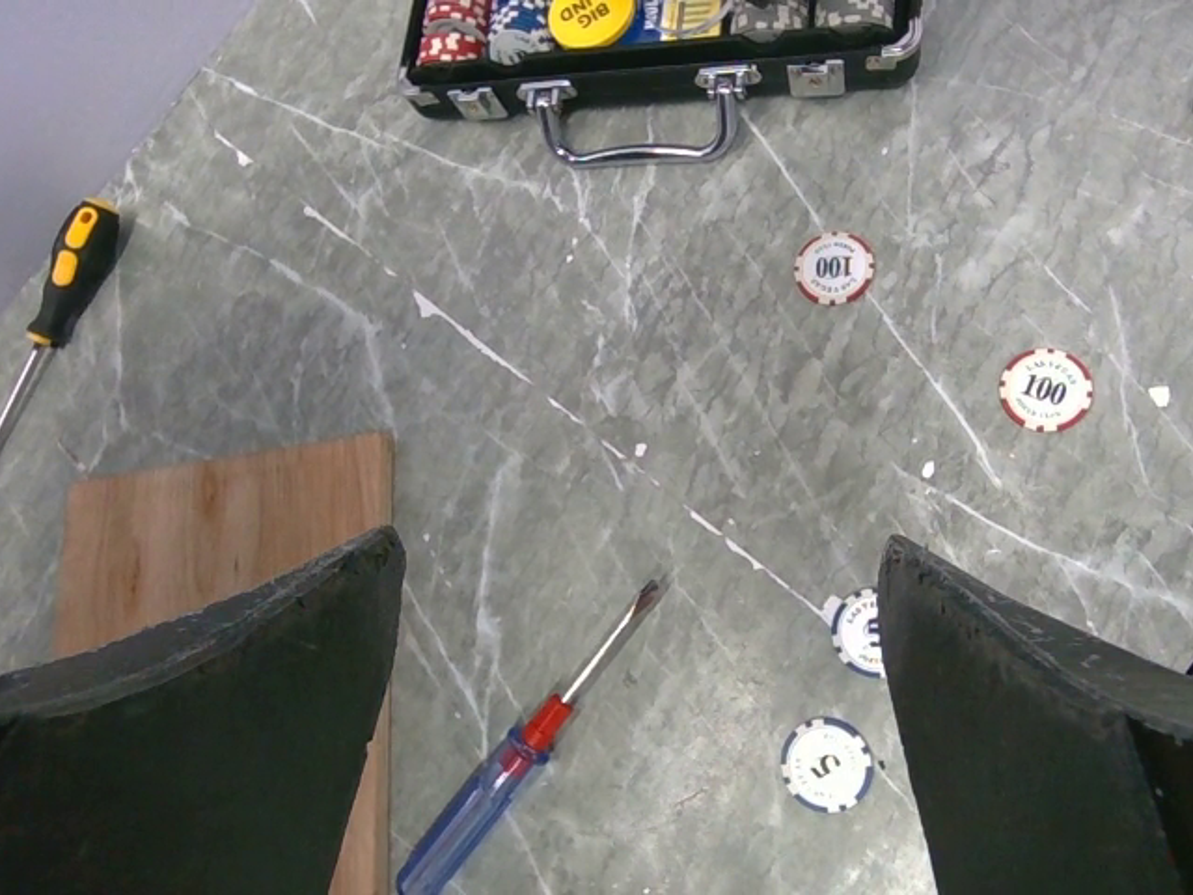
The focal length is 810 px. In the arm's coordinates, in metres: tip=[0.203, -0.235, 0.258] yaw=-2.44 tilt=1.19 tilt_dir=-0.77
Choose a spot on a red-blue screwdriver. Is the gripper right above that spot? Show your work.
Red-blue screwdriver: at (519, 746)
Where the gripper would land: (786, 635)
Offset right in the image ≈ -0.123 m
Offset up in the image ≈ -0.052 m
Image right, in the arm's axes = (cos(yaw), sin(yaw)) = (cos(-2.44), sin(-2.44)) = (-0.764, -0.645)
Image up, in the arm's axes = (-sin(yaw), cos(yaw)) = (0.645, -0.764)
Move = offset right · image right + offset up · image up = -0.123 · (-0.764, -0.645) + (-0.052) · (0.645, -0.764) = (0.060, 0.119) m
Target = tip + move = (0.203, -0.235) + (0.060, 0.119) = (0.263, -0.116) m
Length of the move = √(0.060² + 0.119²) = 0.133 m
Lined up (within 0.02 m)? 0.133 ≥ 0.02, so no
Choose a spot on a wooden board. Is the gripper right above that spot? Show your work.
Wooden board: at (239, 541)
Where the gripper would land: (786, 635)
Offset right in the image ≈ -0.307 m
Offset up in the image ≈ 0.052 m
Image right, in the arm's axes = (cos(yaw), sin(yaw)) = (cos(-2.44), sin(-2.44)) = (-0.764, -0.645)
Image up, in the arm's axes = (-sin(yaw), cos(yaw)) = (0.645, -0.764)
Move = offset right · image right + offset up · image up = -0.307 · (-0.764, -0.645) + 0.052 · (0.645, -0.764) = (0.268, 0.158) m
Target = tip + move = (0.203, -0.235) + (0.268, 0.158) = (0.471, -0.077) m
Length of the move = √(0.268² + 0.158²) = 0.311 m
Lined up (within 0.02 m)? 0.311 ≥ 0.02, so no
